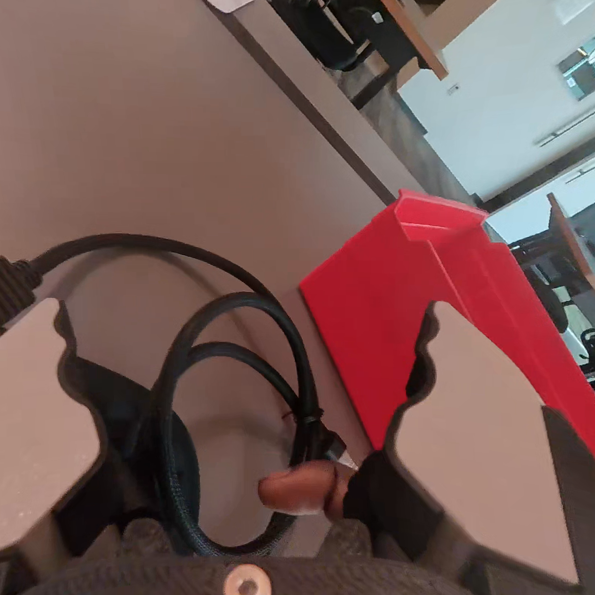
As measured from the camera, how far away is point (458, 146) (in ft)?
15.360

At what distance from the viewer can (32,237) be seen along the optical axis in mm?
172

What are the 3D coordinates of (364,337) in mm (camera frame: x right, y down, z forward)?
(43, 28, 277)

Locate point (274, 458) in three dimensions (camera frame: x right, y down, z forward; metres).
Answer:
(-0.014, 0.091, 0.220)

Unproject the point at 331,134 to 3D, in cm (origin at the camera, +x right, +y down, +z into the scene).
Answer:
(3.8, -20.6, 52.5)

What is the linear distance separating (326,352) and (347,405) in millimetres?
41

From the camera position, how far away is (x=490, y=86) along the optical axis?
14.094ft

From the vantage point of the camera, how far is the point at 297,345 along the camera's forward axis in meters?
0.204

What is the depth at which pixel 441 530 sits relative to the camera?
0.210 ft

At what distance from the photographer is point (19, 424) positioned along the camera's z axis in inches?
2.72

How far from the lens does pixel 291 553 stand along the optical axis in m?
0.201

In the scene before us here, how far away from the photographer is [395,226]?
9.98 inches

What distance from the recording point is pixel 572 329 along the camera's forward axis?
438.5 centimetres

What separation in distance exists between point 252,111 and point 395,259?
0.771ft
